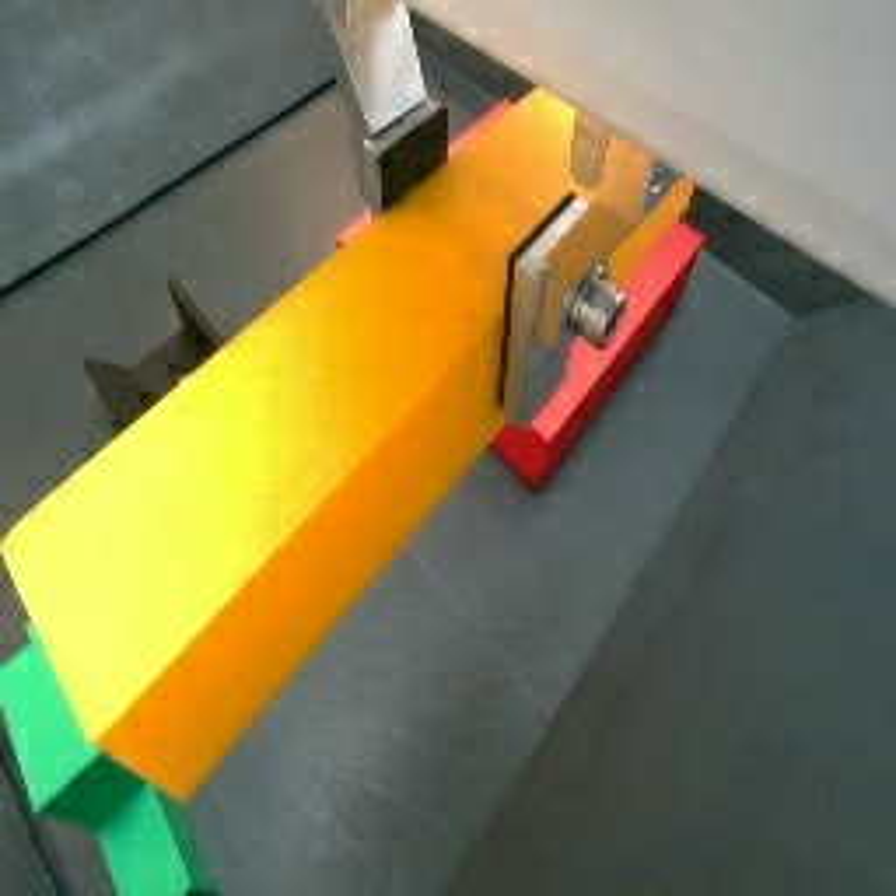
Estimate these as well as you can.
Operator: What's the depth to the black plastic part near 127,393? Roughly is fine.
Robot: 436 millimetres.
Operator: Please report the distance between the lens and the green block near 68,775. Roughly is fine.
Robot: 247 millimetres.
